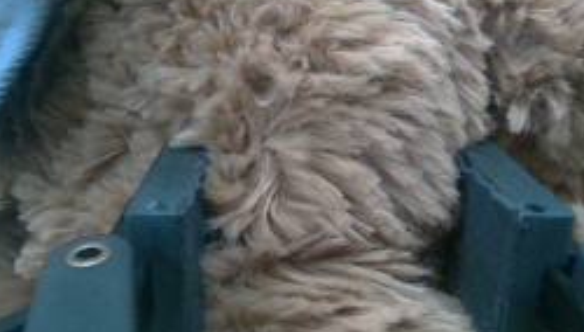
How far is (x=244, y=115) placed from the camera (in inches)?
3.03

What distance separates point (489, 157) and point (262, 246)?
0.038 metres

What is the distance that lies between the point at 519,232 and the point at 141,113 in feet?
0.198

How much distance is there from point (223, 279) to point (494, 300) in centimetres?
3.9

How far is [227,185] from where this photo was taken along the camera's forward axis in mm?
75

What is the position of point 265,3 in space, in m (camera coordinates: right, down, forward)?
(-0.004, -0.026, 0.079)

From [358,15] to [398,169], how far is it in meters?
0.024

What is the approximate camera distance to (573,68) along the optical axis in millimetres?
83

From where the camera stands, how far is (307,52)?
0.076m

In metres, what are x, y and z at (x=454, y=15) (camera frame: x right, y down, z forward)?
(0.026, -0.024, 0.081)

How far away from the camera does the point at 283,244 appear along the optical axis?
0.074m

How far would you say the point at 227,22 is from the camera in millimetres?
80

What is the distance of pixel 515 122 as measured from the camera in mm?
86

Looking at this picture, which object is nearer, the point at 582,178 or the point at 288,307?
the point at 288,307

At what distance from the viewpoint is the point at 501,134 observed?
89 mm

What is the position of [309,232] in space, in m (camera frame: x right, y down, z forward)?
(0.002, 0.010, 0.074)

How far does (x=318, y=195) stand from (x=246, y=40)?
0.086 ft

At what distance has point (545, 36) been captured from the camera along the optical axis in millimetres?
83
